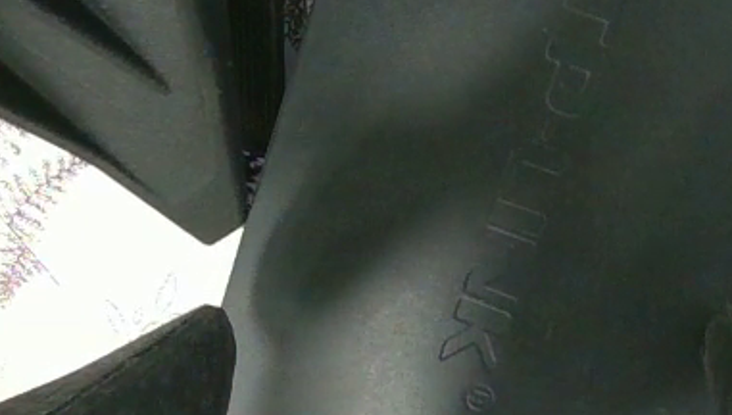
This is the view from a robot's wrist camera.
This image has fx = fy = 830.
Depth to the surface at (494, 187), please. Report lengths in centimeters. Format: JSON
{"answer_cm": 15.2}
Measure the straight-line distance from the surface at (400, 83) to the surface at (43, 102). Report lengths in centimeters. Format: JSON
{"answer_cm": 6.3}
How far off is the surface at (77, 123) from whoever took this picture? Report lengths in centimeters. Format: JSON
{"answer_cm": 15.6}
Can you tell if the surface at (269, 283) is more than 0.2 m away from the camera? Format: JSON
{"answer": false}
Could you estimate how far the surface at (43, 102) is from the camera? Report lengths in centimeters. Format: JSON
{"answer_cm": 15.4}
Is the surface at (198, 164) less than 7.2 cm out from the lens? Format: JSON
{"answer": false}
